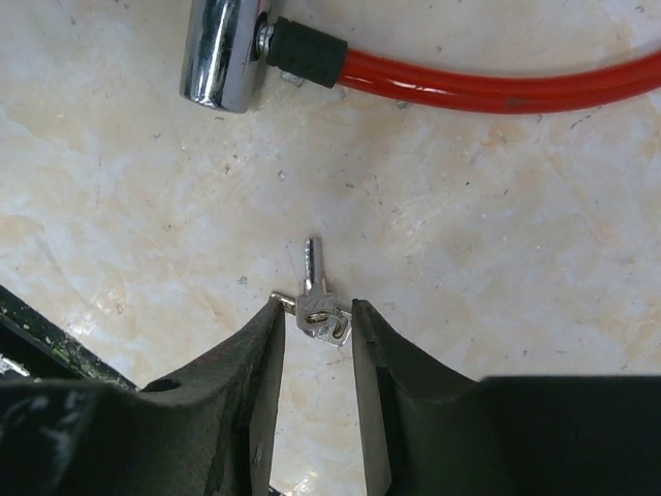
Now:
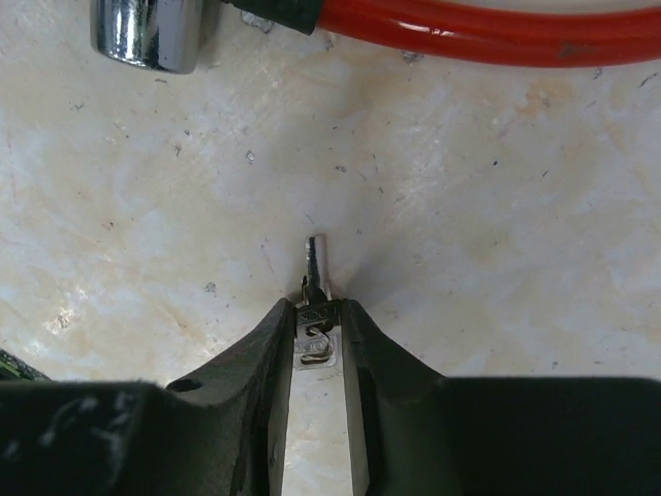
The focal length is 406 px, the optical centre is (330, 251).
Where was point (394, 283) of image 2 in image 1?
[390, 279]
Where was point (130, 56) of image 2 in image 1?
[206, 100]
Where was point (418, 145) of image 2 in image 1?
[409, 168]
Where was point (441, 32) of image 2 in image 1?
[423, 88]
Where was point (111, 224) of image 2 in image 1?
[168, 227]
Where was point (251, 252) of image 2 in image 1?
[278, 251]
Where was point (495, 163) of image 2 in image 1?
[467, 184]
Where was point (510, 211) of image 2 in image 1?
[481, 221]
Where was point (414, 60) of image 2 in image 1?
[405, 107]
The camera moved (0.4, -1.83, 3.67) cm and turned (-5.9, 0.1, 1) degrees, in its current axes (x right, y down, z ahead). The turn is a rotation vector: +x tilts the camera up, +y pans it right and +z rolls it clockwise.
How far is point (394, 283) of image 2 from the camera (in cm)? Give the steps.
In image 1: (390, 279)
Lens distortion: small
Without the rotation = (390, 279) rotated by (5.9, -0.1, -1) degrees = (389, 236)
Parallax in y = 236 - 283 = -47 px
Pixels from centre = 236 - 251 = -15 px
Depth = (focal length * move down - pixels from centre * move ahead) / parallax = (406 * (-1.83) - (-15) * 3.67) / (-47) = (-742.98 - (-55.05)) / (-47) = -687.93 / (-47) = 14.6 cm
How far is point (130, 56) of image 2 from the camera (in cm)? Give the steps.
In image 1: (206, 100)
Lens distortion: small
Without the rotation = (206, 100) rotated by (5.9, -0.1, -1) degrees = (196, 53)
Parallax in x = 196 - 130 = 66 px
Pixels from centre = 196 - 330 = -134 px
Depth = (focal length * move right - pixels from centre * move ahead) / parallax = (406 * 0.4 - (-134) * 3.67) / 66 = (162.4 - (-491.78)) / 66 = 654.18 / 66 = 9.9 cm
